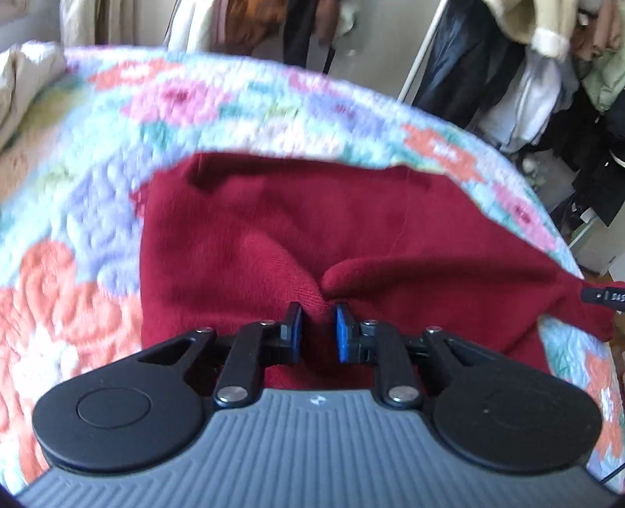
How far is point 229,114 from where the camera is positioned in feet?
1.09

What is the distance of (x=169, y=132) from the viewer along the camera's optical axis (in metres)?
0.27

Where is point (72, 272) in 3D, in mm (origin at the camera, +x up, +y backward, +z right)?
(-21, -149, -170)

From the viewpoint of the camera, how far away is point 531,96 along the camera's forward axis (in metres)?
0.72

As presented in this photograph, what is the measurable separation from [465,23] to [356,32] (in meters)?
0.45

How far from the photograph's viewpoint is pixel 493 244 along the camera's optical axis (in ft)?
0.92

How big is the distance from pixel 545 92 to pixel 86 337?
1.26 metres

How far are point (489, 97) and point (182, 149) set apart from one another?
37.73 inches

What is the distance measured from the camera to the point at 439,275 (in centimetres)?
20.6

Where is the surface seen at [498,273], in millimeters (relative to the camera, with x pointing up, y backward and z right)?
(-28, -223, 163)

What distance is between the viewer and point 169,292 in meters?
0.15

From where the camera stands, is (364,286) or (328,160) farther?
(328,160)

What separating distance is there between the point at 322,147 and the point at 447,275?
213 millimetres

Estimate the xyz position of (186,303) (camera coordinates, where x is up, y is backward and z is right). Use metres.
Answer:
(-0.034, -0.150, -0.072)

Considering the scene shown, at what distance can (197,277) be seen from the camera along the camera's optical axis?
0.16m

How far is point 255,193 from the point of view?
227 millimetres

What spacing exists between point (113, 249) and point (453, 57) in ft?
3.06

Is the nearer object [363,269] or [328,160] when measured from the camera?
[363,269]

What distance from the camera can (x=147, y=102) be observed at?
0.30 meters

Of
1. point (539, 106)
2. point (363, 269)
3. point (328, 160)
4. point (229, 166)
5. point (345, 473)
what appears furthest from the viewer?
point (539, 106)

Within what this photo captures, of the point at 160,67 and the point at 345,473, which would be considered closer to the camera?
the point at 345,473

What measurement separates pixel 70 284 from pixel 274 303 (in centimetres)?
14.4

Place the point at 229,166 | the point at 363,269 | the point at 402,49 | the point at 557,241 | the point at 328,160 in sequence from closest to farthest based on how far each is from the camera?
1. the point at 363,269
2. the point at 229,166
3. the point at 328,160
4. the point at 557,241
5. the point at 402,49
